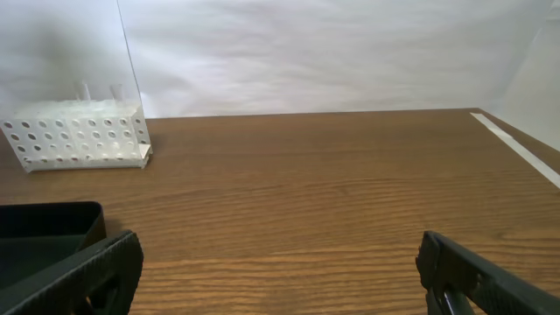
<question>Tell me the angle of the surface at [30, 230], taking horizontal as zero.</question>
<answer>80 degrees</answer>
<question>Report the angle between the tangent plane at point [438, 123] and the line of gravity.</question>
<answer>90 degrees</answer>
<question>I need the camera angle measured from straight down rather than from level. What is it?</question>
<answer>58 degrees</answer>
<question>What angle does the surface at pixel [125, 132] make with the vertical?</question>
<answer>2 degrees</answer>
